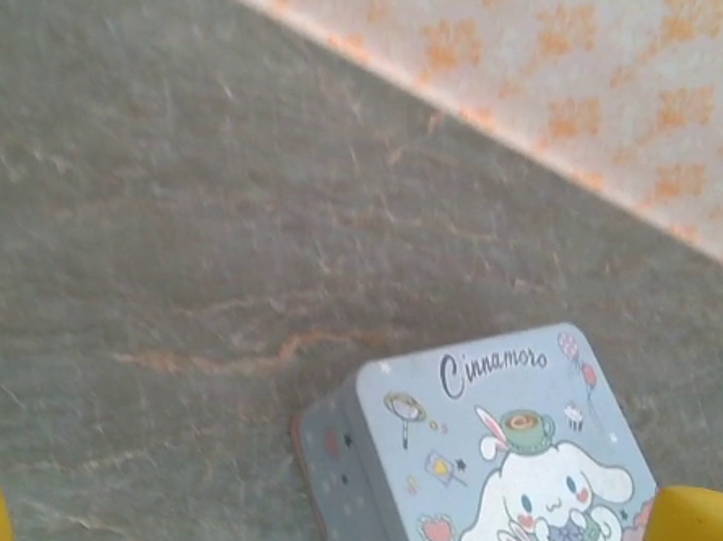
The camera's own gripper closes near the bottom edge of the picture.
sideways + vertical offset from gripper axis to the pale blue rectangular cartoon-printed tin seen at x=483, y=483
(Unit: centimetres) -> Go 7 centimetres right and 14 centimetres down.
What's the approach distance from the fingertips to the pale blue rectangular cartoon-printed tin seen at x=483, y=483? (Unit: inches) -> Close to 6 inches.
